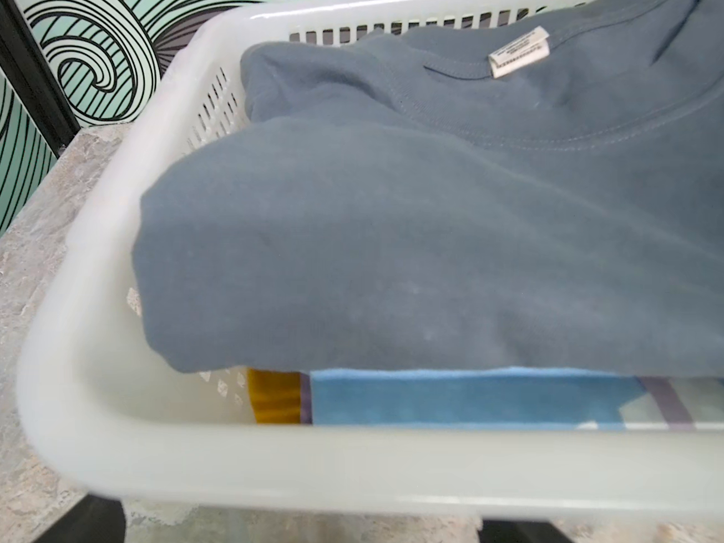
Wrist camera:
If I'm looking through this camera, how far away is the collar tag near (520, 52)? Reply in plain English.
I'd say 21.3 cm.

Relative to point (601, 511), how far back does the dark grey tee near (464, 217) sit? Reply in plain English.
By about 5.0 cm.

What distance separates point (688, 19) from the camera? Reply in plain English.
About 20.3 cm from the camera.

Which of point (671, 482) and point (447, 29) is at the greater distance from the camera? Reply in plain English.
Point (447, 29), by depth.

